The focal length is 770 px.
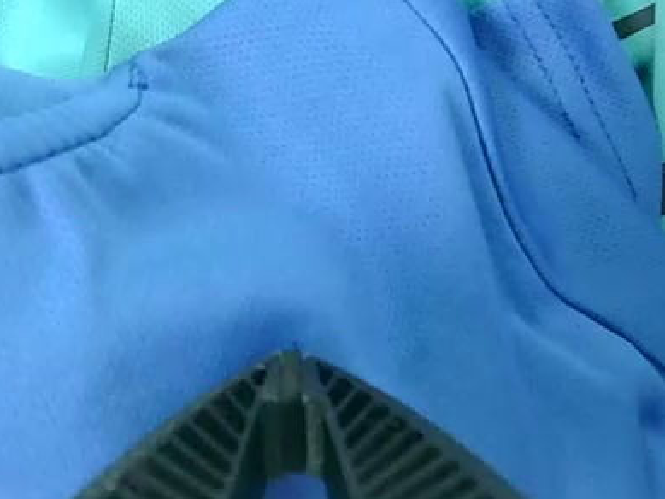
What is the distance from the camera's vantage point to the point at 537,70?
6.52 inches

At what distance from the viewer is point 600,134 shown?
0.168 metres

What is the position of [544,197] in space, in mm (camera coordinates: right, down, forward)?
(41, -10, 149)

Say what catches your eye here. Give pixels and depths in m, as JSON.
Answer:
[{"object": "blue shirt", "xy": [315, 175], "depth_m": 0.143}]

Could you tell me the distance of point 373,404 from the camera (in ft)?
0.358

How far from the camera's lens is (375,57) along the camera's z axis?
0.485 ft

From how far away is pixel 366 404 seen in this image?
0.110m

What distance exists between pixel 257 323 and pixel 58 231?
34mm

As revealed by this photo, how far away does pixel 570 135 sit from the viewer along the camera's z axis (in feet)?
0.529

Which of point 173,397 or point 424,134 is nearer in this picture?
point 173,397

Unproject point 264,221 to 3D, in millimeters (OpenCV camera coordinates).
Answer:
(-12, -5, 134)

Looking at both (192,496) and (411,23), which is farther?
(411,23)

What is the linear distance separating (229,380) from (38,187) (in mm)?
40

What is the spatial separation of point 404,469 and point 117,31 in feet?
0.430

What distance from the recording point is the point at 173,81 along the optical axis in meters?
0.146

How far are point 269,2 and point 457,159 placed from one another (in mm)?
49

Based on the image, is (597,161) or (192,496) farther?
(597,161)

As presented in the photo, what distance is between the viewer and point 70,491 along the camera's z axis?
0.108 m
